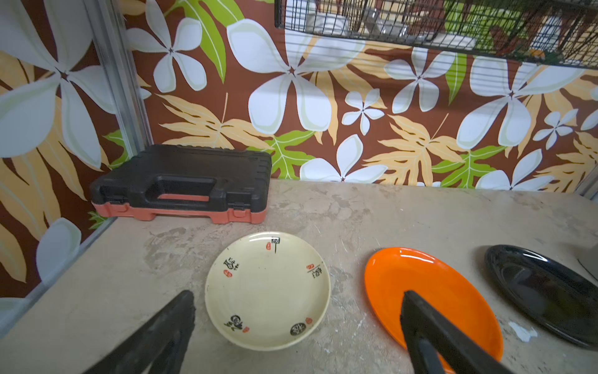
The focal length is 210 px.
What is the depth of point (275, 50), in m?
0.409
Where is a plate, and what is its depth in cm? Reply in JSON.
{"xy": [268, 277], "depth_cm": 28.1}
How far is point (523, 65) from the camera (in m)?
0.450
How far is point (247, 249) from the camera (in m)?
0.305
